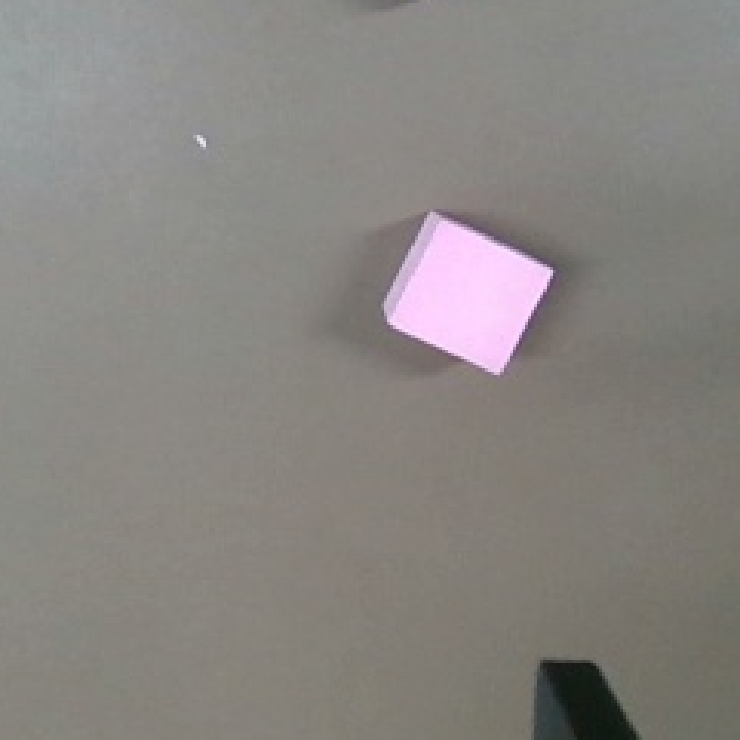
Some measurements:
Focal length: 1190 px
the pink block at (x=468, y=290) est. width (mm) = 69
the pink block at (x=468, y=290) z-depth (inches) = 23
